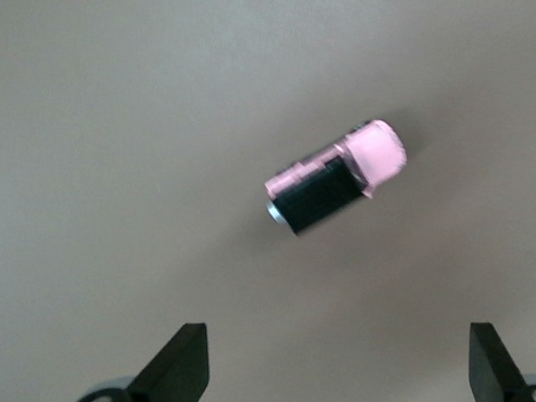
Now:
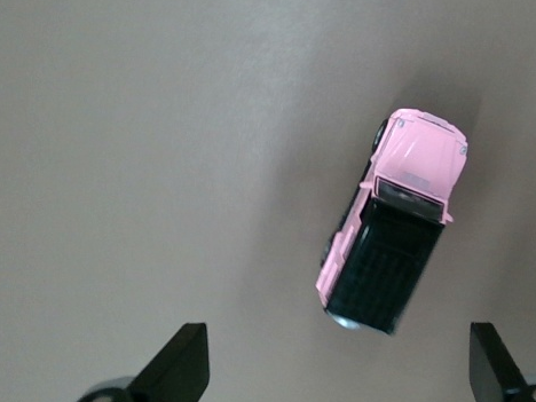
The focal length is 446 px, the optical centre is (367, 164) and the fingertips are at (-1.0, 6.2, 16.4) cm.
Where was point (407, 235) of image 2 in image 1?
[348, 185]
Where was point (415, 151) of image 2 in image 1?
[373, 146]
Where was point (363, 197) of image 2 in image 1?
[330, 152]
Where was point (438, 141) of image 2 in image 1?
[387, 148]
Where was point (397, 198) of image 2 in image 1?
[350, 163]
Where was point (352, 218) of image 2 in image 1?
[315, 159]
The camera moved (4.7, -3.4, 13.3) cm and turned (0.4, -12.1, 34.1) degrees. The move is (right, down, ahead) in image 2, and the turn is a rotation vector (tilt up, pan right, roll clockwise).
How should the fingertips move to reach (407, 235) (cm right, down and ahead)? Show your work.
Match in image 1: (348, 185)
Lens distortion: small
Without the rotation = (348, 185) rotated by (-0.4, 12.1, -34.1) degrees = (454, 168)
Parallax in y = 168 − 235 = -67 px
Pixels from centre = 168 − 164 = 4 px
Depth = (focal length × move down − pixels from centre × move ahead) ÷ parallax = (446 × (-3.4) − 4 × 13.3) ÷ (-67) = (-1516.4 − 53.2) ÷ (-67) = -1569.6 ÷ (-67) = 23.4 cm
Right of the camera = (x − centre x) × depth ÷ focal length = (407 − 367) × 23.4 ÷ 446 = 2.1 cm
Down from the camera = (y − centre y) × depth ÷ focal length = (235 − 164) × 23.4 ÷ 446 = 3.7 cm
Offset = (right, down, depth) − fingertips = (2.1, 3.7, 23.4) − (-1.0, 6.2, 16.4) = (3.1, -2.5, 7.0) cm
Would the fingertips close on that exact spot? no
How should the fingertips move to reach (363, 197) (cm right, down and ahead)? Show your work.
Match in image 1: (330, 152)
Lens distortion: small
Without the rotation = (330, 152) rotated by (-0.4, 12.1, -34.1) degrees = (420, 150)
Parallax in x = 420 − 363 = 57 px
Pixels from centre = 420 − 367 = 53 px
Depth = (focal length × move right − pixels from centre × move ahead) ÷ parallax = (446 × 4.7 − 53 × 13.3) ÷ 57 = (2096.2 − 704.9) ÷ 57 = 1391.3 ÷ 57 = 24.4 cm
Right of the camera = (x − centre x) × depth ÷ focal length = (363 − 367) × 24.4 ÷ 446 = -0.2 cm
Down from the camera = (y − centre y) × depth ÷ focal length = (197 − 164) × 24.4 ÷ 446 = 1.8 cm
Offset = (right, down, depth) − fingertips = (-0.2, 1.8, 24.4) − (-1.0, 6.2, 16.4) = (0.8, -4.4, 8.0) cm
Would the fingertips close on that exact spot? no
